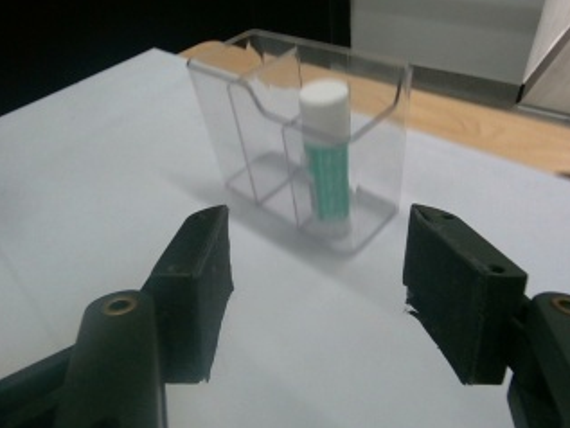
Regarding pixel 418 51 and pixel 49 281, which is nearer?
pixel 49 281

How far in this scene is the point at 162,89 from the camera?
1.544 feet

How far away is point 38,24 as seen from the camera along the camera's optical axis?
27.48 inches

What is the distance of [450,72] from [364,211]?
1.660 meters

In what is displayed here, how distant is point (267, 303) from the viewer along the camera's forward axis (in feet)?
0.746

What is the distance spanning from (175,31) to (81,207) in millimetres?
741

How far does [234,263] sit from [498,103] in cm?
162.1

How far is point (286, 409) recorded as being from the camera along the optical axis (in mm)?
184

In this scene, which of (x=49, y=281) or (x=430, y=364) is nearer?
(x=430, y=364)

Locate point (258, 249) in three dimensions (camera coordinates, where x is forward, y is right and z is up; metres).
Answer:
(0.260, -0.018, -0.023)

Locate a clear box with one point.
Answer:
(299, 133)

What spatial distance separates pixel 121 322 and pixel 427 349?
0.173 metres

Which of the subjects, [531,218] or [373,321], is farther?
[531,218]

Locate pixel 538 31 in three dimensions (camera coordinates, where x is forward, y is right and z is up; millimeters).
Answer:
(1375, 897, 646)

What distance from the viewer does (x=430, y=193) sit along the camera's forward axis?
10.88 inches

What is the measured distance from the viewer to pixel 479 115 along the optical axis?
0.375 meters

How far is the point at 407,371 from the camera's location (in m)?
0.189

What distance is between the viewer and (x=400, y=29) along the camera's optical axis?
1664 mm

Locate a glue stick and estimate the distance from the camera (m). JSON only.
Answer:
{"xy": [326, 155], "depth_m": 0.201}
